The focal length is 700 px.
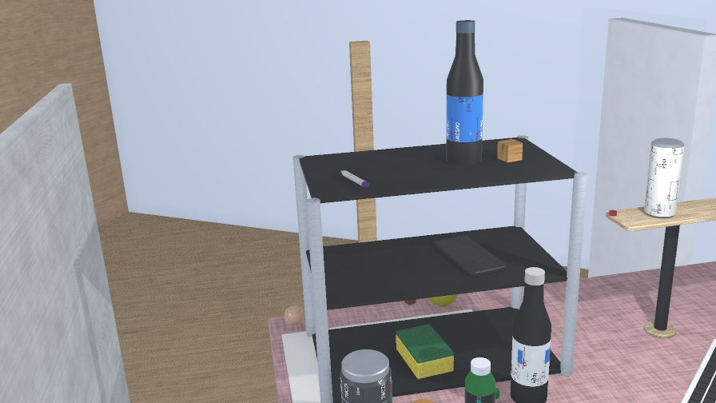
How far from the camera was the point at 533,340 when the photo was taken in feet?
3.614

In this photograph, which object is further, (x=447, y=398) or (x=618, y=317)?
(x=618, y=317)

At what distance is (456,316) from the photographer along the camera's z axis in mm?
1416

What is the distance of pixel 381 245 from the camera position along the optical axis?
132.0 centimetres

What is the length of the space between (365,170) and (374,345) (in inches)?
14.26

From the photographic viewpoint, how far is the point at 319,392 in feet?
3.955

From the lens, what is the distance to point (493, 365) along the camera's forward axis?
4.099 feet

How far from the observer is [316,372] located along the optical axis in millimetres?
1262

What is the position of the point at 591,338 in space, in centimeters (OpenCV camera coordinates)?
(44.4, 26.0, 133.0)

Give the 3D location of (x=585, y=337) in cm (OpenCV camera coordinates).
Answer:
(43.3, 25.9, 133.4)

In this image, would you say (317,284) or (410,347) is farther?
(410,347)

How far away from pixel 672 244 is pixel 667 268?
1.91 inches

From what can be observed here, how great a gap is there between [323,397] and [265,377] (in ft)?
5.859

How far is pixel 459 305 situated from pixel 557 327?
0.668 ft

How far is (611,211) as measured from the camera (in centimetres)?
126.1

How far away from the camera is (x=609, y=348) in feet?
4.256

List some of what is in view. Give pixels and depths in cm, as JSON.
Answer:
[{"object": "bottle", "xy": [479, 382], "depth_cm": 107.0}, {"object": "block", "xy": [510, 150], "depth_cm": 116.8}, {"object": "can", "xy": [663, 177], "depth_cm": 120.5}, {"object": "ball", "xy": [294, 315], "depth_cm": 140.0}]
